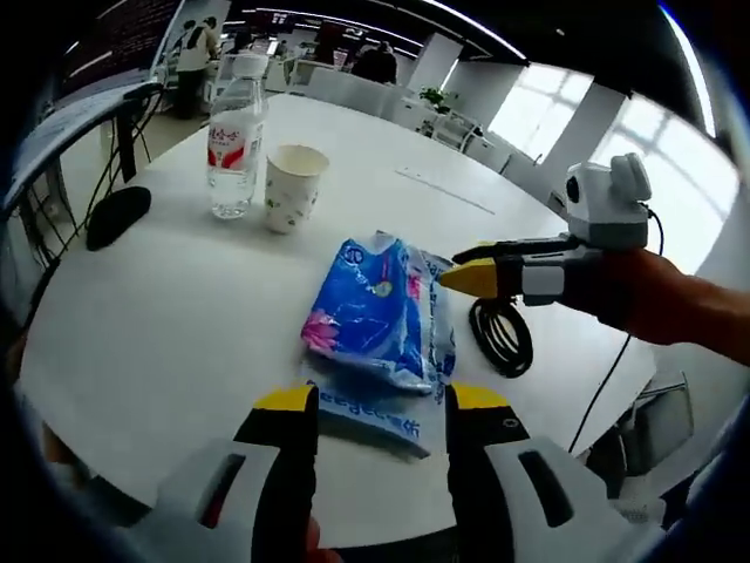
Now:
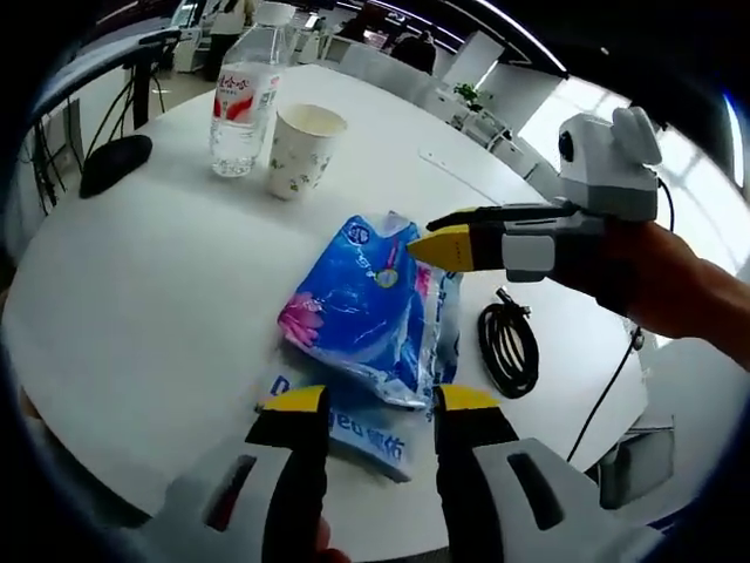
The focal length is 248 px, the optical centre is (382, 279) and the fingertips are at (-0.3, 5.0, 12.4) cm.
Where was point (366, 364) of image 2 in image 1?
[378, 358]
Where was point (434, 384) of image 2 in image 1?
[437, 373]
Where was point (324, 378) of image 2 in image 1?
[344, 375]
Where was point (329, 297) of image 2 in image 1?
[339, 311]
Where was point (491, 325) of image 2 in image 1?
[481, 317]
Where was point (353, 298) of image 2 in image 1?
[358, 309]
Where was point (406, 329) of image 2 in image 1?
[405, 328]
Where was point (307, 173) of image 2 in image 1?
[300, 208]
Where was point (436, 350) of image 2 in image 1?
[435, 343]
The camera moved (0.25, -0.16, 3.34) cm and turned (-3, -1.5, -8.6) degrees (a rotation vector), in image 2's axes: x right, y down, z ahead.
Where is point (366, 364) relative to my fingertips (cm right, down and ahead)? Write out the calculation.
Match in image 1: (378, 358)
Lens distortion: small
With the camera's turn undone = (378, 358) rotated by (3, 1.5, 8.6) degrees = (374, 343)
Shift in y = 343 − 364 = -21 px
Pixels from centre = 343 − 279 = 64 px
Depth = (focal length × move down − pixels from centre × move ahead) ÷ shift = (248 × (-0.16) − 64 × 3.34) ÷ (-21) = (-39.68 − 213.76) ÷ (-21) = -253.44 ÷ (-21) = 12.1 cm
Right of the camera ≈ -0.8 cm
Down from the camera ≈ 4.4 cm
From the fingertips = (right, down, depth) − fingertips = (-0.8, 4.4, 12.1) − (-0.3, 5.0, 12.4) = (-0.5, -0.6, -0.3) cm
Between the fingers? yes
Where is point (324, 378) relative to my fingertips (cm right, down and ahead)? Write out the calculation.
Match in image 1: (344, 375)
Lens distortion: small
With the camera's turn undone = (344, 375) rotated by (3, 1.5, 8.6) degrees = (339, 354)
Shift in y = 354 − 378 = -24 px
Pixels from centre = 354 − 279 = 75 px
Depth = (focal length × move down − pixels from centre × move ahead) ÷ shift = (248 × (-0.16) − 75 × 3.34) ÷ (-24) = (-39.68 − 250.5) ÷ (-24) = -290.18 ÷ (-24) = 12.1 cm
Right of the camera ≈ -3.1 cm
Down from the camera ≈ 5.2 cm
From the fingertips = (right, down, depth) − fingertips = (-3.1, 5.2, 12.1) − (-0.3, 5.0, 12.4) = (-2.8, 0.2, -0.3) cm
Between the fingers? maybe
